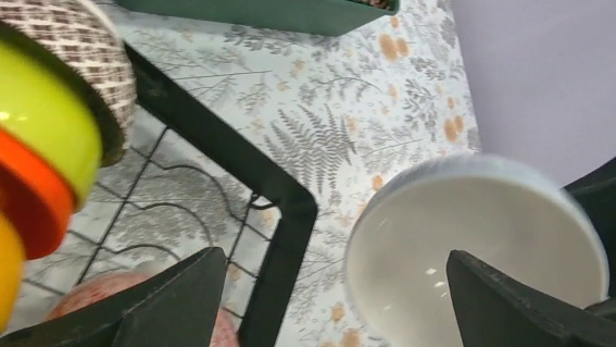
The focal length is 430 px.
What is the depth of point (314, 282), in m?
0.437
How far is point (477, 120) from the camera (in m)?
0.815
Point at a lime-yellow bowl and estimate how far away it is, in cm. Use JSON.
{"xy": [45, 113], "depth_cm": 18.7}
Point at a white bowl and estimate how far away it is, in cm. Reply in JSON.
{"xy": [489, 206], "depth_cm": 17.8}
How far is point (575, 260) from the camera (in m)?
0.178
